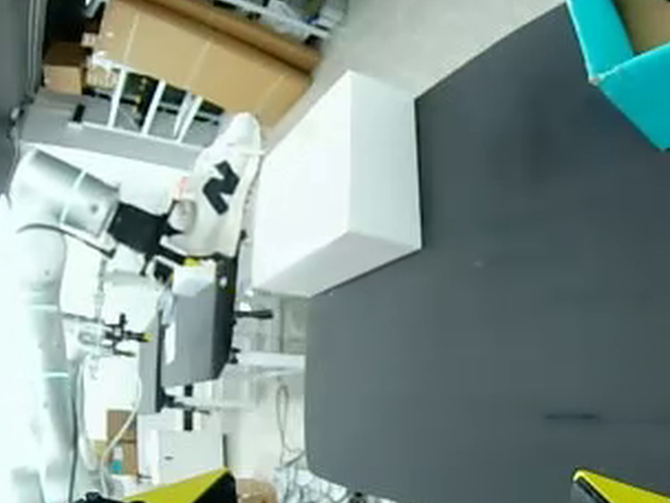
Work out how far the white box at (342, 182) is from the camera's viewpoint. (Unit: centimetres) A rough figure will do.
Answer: 70 cm
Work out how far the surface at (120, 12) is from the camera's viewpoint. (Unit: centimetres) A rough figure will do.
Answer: 284 cm
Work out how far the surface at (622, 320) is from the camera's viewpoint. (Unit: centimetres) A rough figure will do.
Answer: 42 cm
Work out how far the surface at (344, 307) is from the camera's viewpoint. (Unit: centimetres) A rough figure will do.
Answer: 90 cm
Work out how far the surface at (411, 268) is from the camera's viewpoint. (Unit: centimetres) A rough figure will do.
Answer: 75 cm
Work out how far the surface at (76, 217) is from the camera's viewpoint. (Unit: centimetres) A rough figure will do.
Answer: 69 cm
